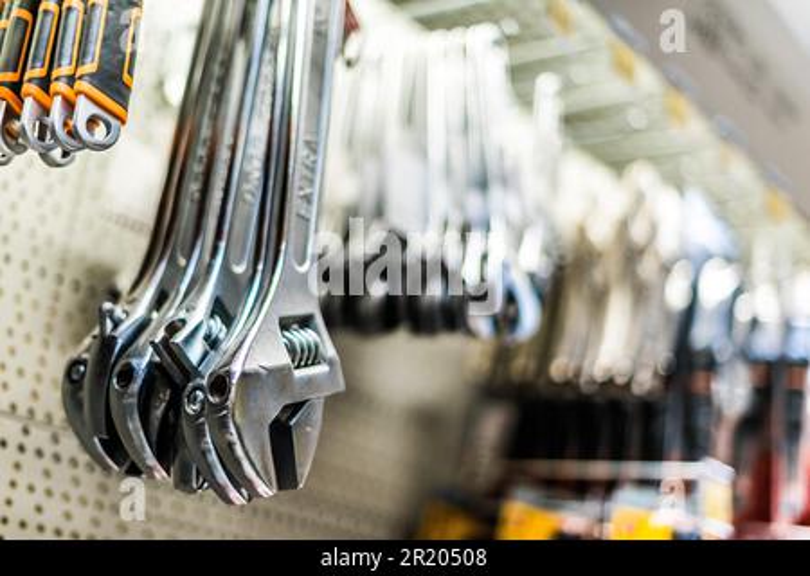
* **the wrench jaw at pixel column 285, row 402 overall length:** 3.7 inches
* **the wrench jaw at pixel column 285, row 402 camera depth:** 34.0 inches
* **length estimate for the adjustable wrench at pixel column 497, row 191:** 9.0 inches
